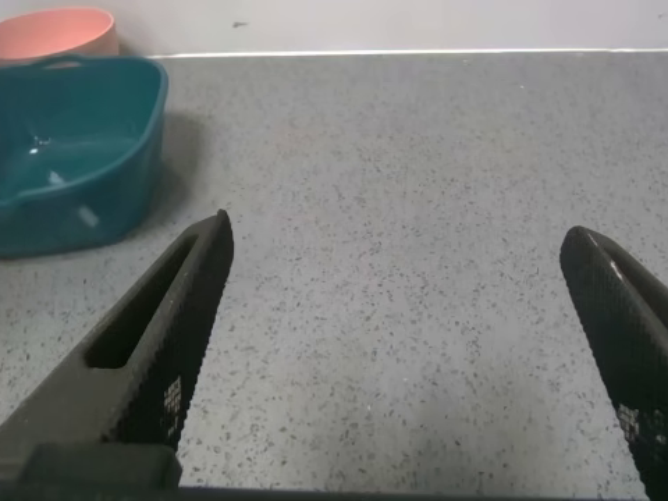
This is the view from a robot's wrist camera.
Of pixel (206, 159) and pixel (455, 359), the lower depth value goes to pixel (455, 359).
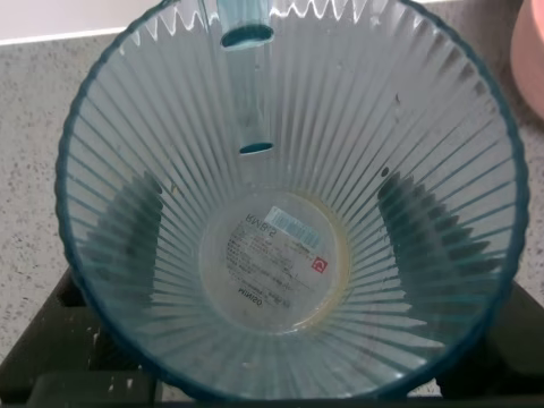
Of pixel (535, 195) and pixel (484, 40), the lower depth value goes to pixel (535, 195).
